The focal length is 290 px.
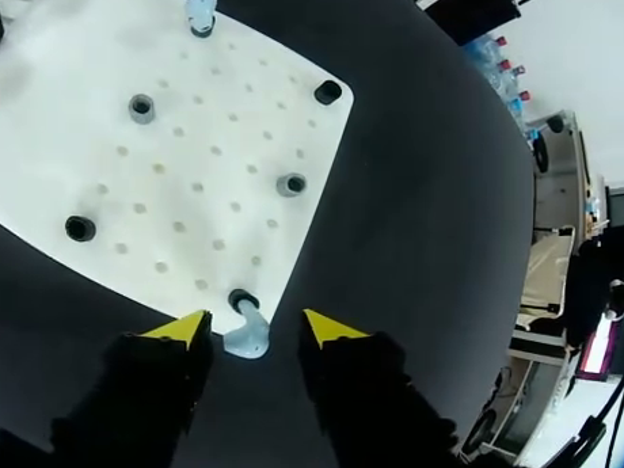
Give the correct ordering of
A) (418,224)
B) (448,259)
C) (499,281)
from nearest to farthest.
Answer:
(418,224)
(448,259)
(499,281)

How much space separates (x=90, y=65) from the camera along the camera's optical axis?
3.57 inches

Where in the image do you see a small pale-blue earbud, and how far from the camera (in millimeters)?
(248, 335), 101 millimeters

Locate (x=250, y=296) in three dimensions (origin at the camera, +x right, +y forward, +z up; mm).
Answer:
(-27, 126, -28)

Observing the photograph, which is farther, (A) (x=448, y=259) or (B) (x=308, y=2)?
(A) (x=448, y=259)

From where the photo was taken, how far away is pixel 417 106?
0.204 m

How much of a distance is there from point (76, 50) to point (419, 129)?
0.235 meters

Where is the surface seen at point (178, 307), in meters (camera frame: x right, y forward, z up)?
(-0.059, 0.118, -0.035)

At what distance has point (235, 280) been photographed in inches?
5.15

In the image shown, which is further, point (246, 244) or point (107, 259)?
point (246, 244)

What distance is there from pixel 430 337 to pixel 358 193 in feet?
0.451

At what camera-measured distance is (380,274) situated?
182mm

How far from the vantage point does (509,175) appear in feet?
0.974

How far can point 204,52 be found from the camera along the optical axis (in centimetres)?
12.0

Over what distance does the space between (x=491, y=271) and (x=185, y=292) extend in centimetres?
29.3

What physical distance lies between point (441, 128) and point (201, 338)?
236 millimetres

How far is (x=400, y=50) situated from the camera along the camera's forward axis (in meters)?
0.200

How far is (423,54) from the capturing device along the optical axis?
0.712 ft
